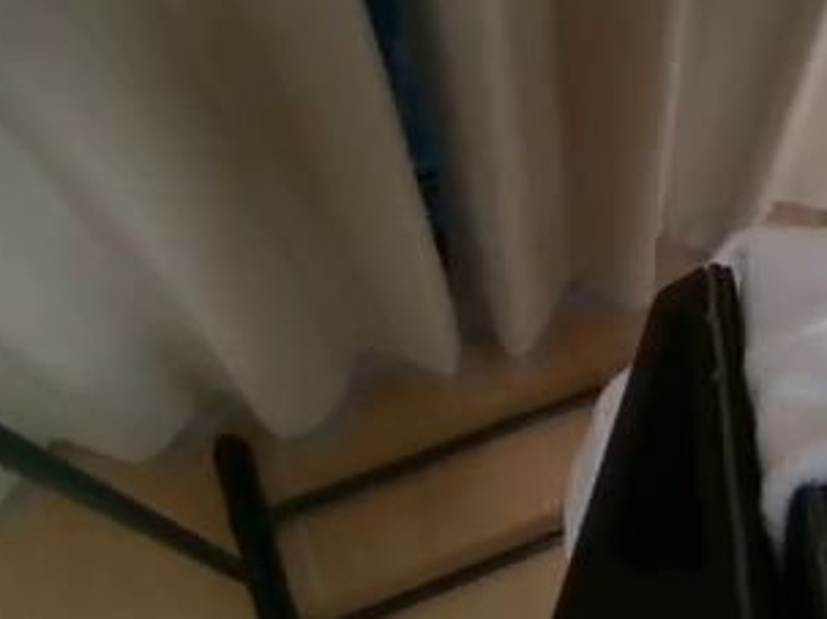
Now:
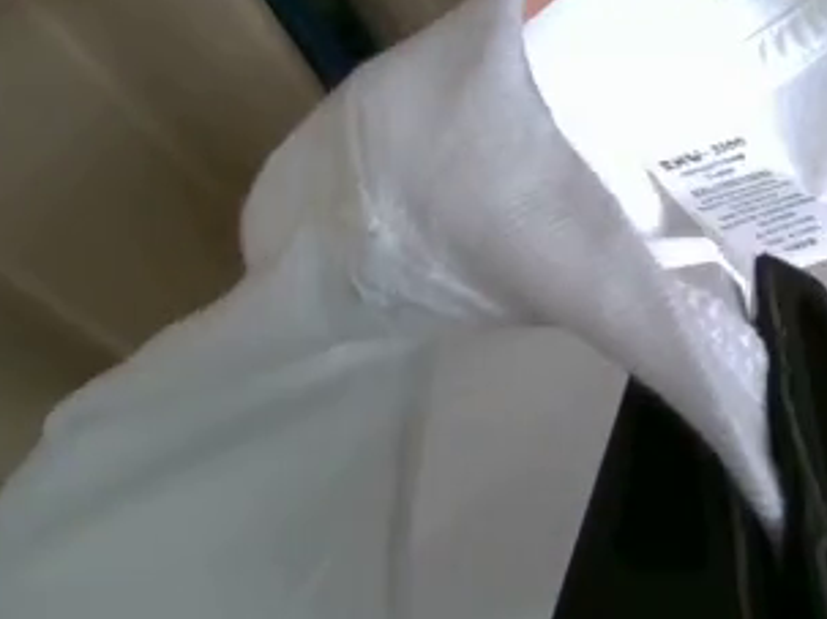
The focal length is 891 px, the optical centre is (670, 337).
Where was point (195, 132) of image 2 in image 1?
out of view
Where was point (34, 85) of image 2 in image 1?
out of view
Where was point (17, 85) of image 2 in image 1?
out of view
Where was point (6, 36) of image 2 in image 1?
out of view
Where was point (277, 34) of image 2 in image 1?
out of view
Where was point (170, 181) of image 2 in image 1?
out of view
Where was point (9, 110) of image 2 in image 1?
out of view
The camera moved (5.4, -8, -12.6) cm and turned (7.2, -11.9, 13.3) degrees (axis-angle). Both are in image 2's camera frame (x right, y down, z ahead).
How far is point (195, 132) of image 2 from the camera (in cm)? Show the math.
Match in image 1: out of view, so can't triangulate
Depth ~ 55.6 cm
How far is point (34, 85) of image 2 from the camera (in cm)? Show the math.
Match in image 1: out of view, so can't triangulate
Depth ~ 48.2 cm
